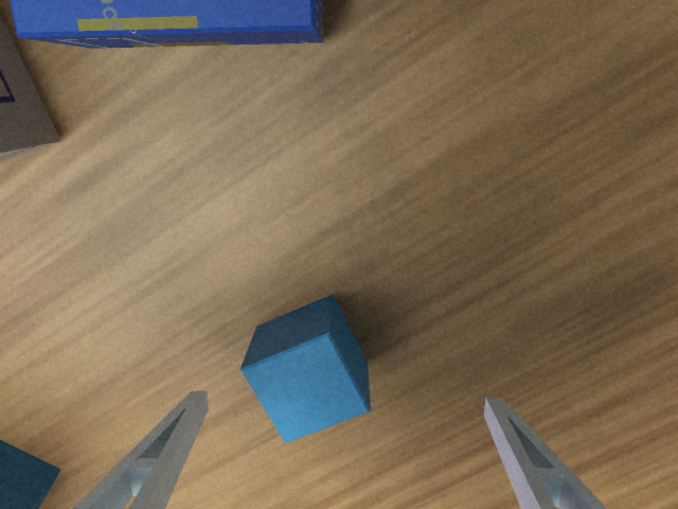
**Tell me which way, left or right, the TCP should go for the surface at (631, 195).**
Right.

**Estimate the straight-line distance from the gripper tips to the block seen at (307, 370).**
1.3 centimetres.

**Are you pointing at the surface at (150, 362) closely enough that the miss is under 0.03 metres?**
No.

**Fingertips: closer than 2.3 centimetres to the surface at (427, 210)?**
No.

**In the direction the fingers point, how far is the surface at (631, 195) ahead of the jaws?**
2.6 centimetres.

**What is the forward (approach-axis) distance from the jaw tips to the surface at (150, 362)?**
2.7 centimetres.

